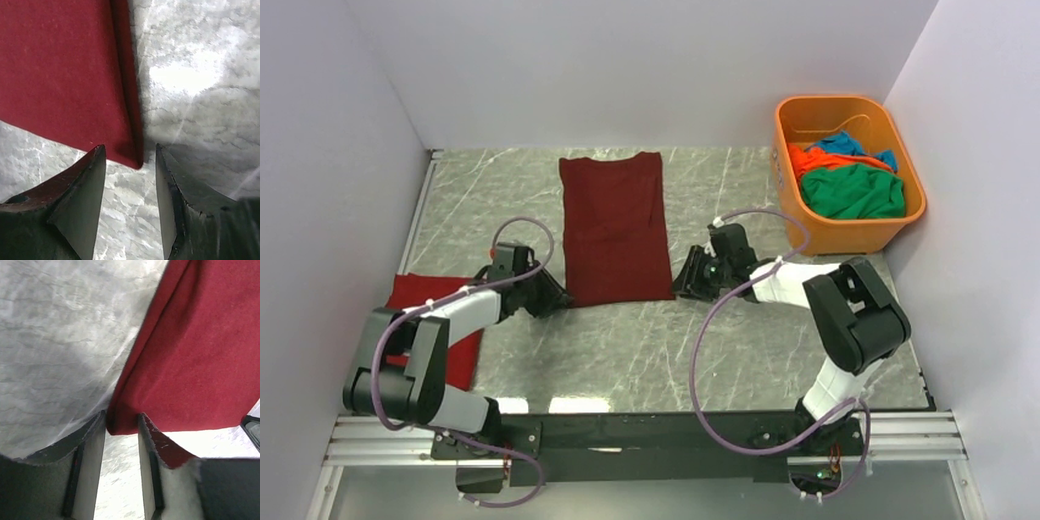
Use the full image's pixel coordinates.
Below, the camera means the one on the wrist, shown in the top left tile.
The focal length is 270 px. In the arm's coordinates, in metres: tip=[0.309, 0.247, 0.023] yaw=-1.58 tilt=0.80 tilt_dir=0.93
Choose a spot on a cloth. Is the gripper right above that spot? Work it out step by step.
Cloth: pixel (34, 46)
Spot straight below the gripper: (138, 146)
Offset right in the picture ≈ -0.087 m
Offset up in the picture ≈ 0.049 m
Picture right, in the arm's axes = (cos(yaw), sin(yaw)) = (cos(-1.58), sin(-1.58)) = (-0.009, -1.000)
Picture up, in the arm's axes = (-sin(yaw), cos(yaw)) = (1.000, -0.009)
Move = offset right · picture right + offset up · picture up = -0.087 · (-0.009, -1.000) + 0.049 · (1.000, -0.009) = (0.050, 0.087) m
Target = tip + move = (0.309, 0.247) + (0.050, 0.087) = (0.359, 0.334) m
Length of the move = √(0.050² + 0.087²) = 0.100 m
Lined up (within 0.02 m)? 0.100 ≥ 0.02, so no
